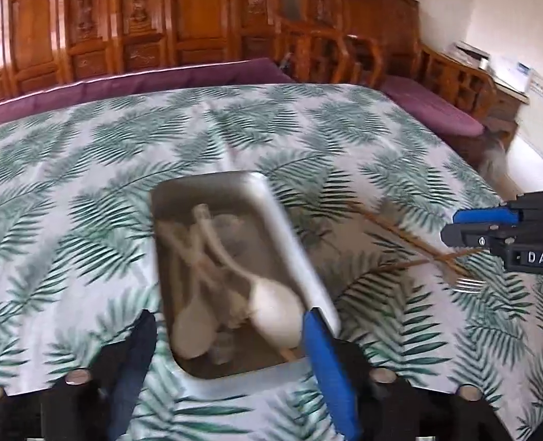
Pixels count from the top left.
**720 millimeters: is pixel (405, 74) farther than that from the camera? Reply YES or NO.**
YES

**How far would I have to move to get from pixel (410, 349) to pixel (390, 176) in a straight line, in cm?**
29.1 centimeters

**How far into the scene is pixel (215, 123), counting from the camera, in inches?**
20.8 inches

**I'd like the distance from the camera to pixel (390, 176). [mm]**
475 millimeters

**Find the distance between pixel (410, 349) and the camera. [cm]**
26.3 centimeters

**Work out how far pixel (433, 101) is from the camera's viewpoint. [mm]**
1175 millimeters

